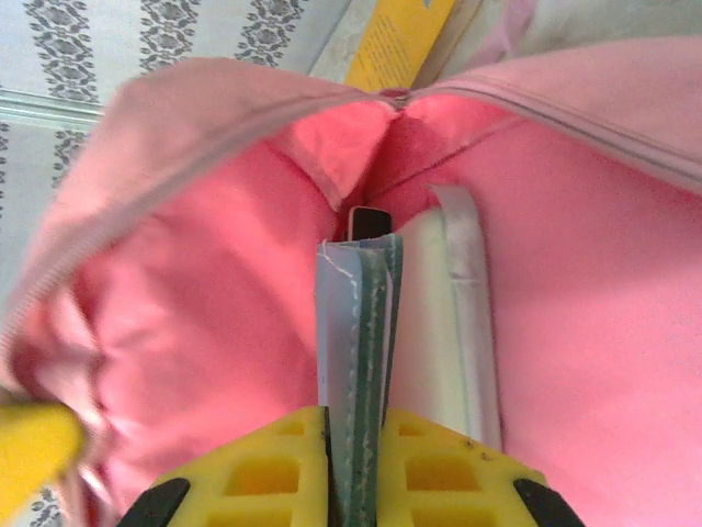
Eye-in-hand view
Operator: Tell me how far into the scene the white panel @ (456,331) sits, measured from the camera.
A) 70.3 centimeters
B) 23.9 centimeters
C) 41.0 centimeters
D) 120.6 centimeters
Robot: B
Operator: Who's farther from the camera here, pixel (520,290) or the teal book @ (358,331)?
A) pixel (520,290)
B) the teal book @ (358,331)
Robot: A
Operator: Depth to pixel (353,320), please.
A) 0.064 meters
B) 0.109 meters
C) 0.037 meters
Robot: A
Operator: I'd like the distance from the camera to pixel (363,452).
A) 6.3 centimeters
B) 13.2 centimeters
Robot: A
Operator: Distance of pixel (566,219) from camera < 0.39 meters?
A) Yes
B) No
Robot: A
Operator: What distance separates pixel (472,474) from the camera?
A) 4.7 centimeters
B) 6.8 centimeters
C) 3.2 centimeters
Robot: B
